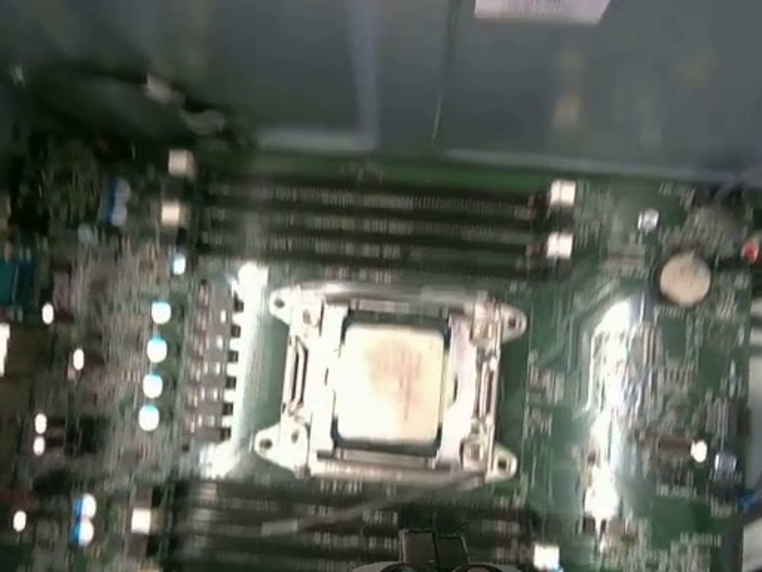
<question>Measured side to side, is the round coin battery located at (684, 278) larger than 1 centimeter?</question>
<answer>yep</answer>
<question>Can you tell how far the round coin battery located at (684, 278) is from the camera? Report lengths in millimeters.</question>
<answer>236 millimeters</answer>
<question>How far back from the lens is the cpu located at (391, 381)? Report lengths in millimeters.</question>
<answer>230 millimeters</answer>
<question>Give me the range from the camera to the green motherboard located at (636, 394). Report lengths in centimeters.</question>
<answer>23.8 centimeters</answer>
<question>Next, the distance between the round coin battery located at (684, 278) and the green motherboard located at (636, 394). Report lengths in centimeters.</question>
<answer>5.1 centimeters</answer>
